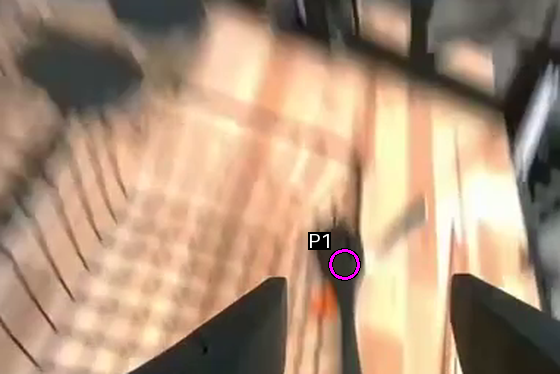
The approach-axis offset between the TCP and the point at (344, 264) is 14.1 inches.
